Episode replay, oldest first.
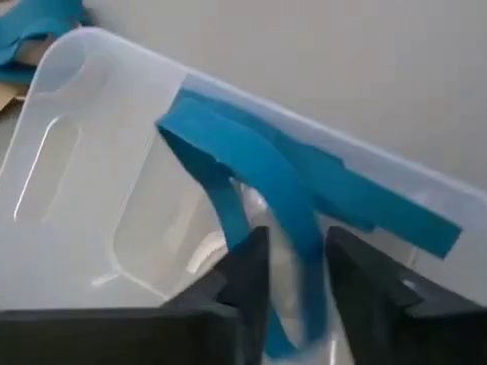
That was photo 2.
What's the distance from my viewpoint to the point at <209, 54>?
206 mm
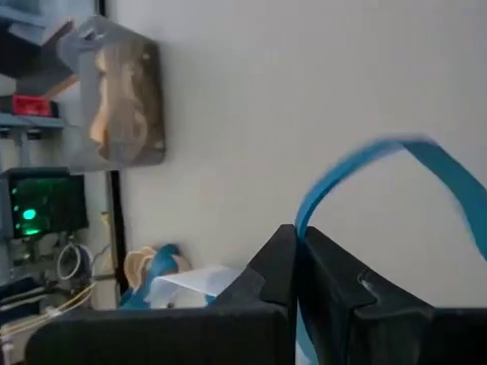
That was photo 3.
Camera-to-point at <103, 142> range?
497 mm
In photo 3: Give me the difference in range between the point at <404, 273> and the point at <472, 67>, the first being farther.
42 mm
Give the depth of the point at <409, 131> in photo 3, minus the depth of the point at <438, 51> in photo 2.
81 mm
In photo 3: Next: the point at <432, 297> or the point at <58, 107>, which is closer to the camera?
The point at <432, 297>
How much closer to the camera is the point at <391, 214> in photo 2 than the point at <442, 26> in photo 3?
124 mm
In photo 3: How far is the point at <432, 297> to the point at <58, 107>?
3288 mm
